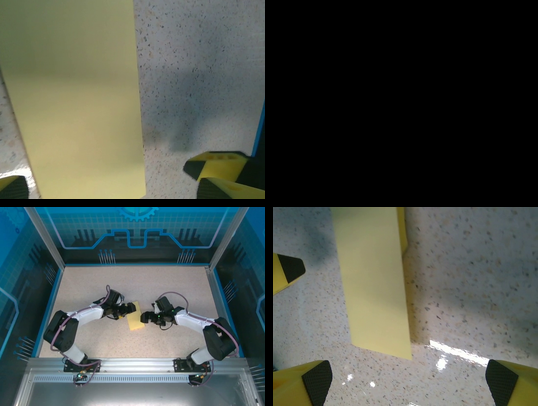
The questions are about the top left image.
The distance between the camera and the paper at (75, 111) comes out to 0.146 m.
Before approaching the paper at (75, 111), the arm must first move 0.028 m to the left and 0.010 m up.
